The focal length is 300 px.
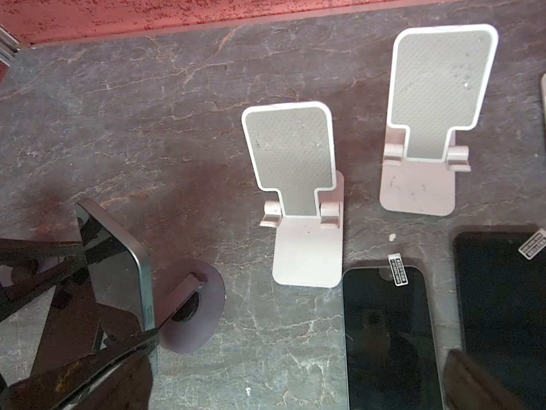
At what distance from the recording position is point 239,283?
0.998 ft

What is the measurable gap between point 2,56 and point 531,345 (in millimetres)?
891

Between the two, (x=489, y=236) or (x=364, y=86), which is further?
(x=364, y=86)

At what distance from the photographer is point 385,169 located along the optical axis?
11.47 inches

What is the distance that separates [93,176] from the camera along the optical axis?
16.16 inches

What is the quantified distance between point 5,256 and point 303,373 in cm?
23.4

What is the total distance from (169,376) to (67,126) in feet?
1.212

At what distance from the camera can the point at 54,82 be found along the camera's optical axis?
0.509 metres

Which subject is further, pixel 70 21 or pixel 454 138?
pixel 70 21

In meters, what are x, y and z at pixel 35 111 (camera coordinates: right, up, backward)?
(-0.372, 0.137, -0.494)

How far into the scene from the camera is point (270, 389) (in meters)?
0.263

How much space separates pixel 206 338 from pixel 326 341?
115 millimetres

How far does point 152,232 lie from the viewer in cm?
35.4

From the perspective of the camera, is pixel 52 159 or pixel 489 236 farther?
pixel 52 159

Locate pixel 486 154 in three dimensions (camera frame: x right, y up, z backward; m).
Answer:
(0.206, 0.046, -0.273)

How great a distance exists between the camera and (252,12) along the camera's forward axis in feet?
1.479

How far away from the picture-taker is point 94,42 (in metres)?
0.518
